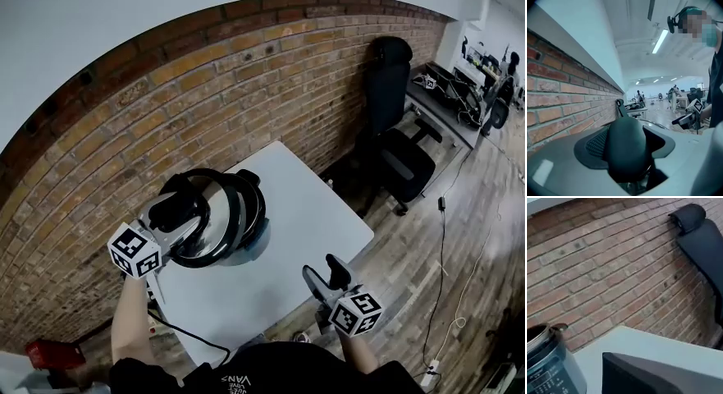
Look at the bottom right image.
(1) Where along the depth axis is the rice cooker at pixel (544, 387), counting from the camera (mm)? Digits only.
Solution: 213
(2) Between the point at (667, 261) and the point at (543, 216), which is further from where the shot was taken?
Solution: point at (667, 261)
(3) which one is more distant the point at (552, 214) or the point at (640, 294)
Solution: point at (640, 294)
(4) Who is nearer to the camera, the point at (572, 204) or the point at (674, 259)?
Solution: point at (572, 204)
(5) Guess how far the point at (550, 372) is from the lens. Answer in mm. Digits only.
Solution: 230
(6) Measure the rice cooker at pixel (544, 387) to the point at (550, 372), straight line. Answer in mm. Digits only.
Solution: 30
